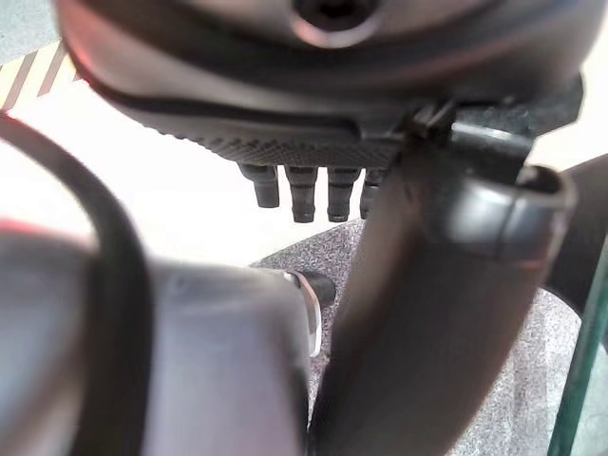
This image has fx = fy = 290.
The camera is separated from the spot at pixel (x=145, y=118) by 70 millimeters.
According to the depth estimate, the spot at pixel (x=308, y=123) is 63 millimeters from the camera.
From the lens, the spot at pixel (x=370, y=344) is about 77 millimeters away.
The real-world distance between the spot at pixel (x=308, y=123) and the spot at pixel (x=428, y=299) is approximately 49 millimeters.
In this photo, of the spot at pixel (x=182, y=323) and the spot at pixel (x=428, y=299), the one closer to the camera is the spot at pixel (x=428, y=299).
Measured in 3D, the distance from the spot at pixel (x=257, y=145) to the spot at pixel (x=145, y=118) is 27 millimeters.
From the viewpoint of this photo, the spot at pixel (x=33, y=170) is 145 millimeters away.
